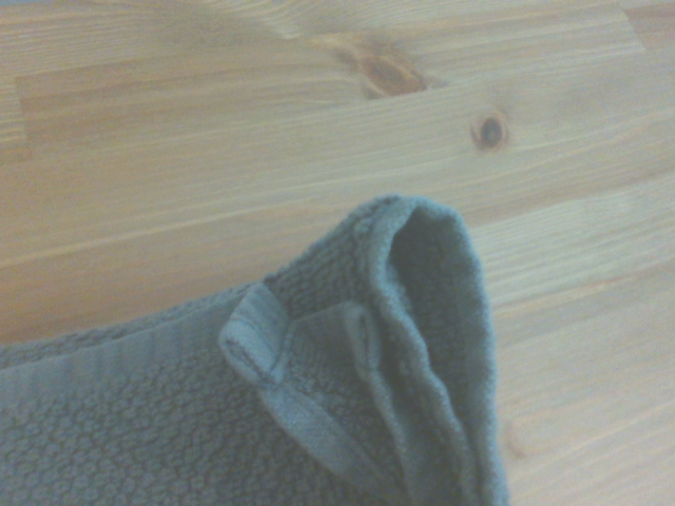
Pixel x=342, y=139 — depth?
about 322 millimetres
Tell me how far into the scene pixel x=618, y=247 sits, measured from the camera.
about 327 millimetres
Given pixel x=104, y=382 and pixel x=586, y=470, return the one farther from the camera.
pixel x=586, y=470
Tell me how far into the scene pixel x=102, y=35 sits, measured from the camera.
about 318 millimetres
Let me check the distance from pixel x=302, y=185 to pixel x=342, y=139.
about 35 millimetres
